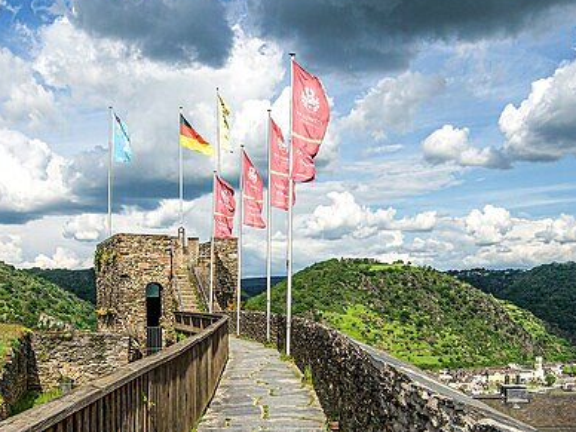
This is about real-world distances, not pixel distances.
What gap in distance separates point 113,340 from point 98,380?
20.1m

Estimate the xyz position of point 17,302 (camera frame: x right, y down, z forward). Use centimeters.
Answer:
(-1493, 499, 3770)

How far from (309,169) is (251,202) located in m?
4.75

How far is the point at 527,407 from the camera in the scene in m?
47.5

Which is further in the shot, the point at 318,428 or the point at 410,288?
the point at 410,288

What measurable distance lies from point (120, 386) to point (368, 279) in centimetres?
6670

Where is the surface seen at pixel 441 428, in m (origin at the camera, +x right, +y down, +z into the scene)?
(0.75, 1.05, 3.21)

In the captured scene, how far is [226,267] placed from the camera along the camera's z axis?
3429cm

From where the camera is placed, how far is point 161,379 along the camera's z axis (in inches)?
253

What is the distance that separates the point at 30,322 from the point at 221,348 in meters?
19.7

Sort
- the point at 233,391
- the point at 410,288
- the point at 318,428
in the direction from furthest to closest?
1. the point at 410,288
2. the point at 233,391
3. the point at 318,428

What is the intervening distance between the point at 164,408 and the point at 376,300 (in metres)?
60.1

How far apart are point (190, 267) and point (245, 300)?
607 inches

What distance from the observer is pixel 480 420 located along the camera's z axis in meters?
2.79

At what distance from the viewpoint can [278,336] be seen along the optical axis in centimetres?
2633

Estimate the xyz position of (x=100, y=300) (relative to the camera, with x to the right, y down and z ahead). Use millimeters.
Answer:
(-9078, 4304, 33004)

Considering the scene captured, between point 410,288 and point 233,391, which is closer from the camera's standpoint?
point 233,391

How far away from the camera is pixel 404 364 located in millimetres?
5889

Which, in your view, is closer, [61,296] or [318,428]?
[318,428]

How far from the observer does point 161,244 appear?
3229cm

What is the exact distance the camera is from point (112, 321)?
3193 cm

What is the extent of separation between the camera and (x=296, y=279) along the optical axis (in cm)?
6953

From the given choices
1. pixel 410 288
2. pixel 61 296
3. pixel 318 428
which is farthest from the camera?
pixel 410 288
